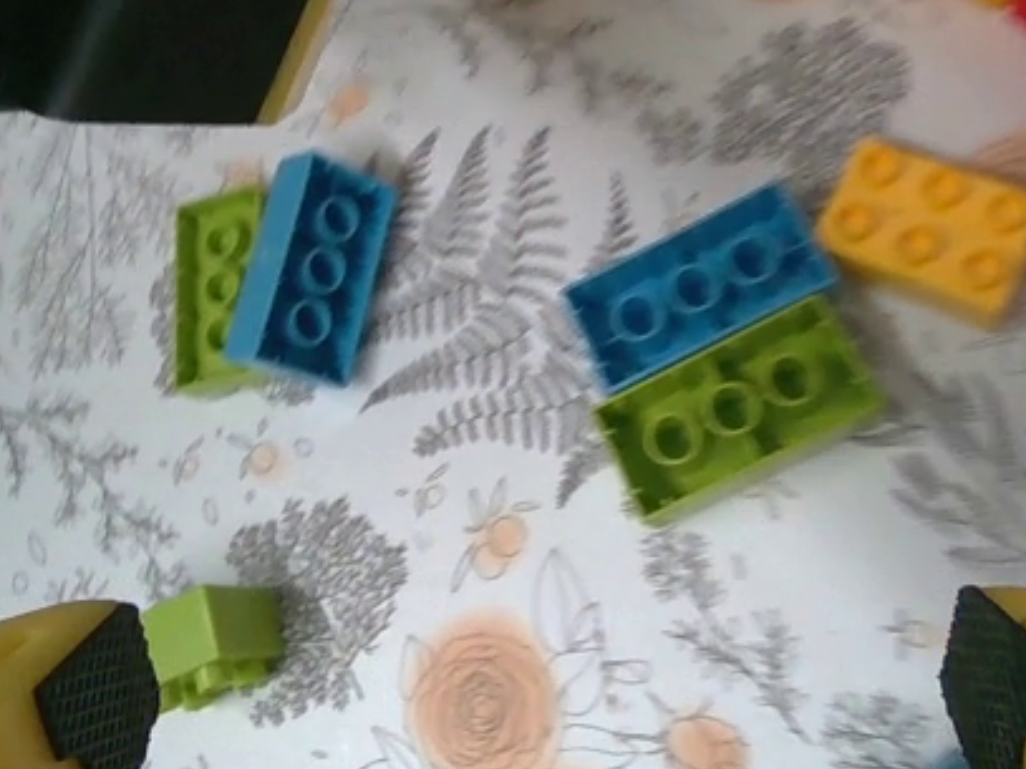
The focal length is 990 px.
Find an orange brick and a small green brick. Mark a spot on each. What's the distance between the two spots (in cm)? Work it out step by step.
Orange brick: at (933, 225), depth ≈ 24.1 cm
Small green brick: at (215, 636), depth ≈ 25.0 cm
Difference across the image ≈ 20.8 cm
Depth difference = 25.0 − 24.1 = 0.9 cm
Total distance = √(difference across the image² + depth difference²) = √(20.8² + 0.9²) = 20.8 cm
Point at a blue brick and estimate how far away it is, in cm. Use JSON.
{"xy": [704, 281], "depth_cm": 25.8}
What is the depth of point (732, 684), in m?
0.238
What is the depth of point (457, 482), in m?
0.276
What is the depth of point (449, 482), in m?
0.277
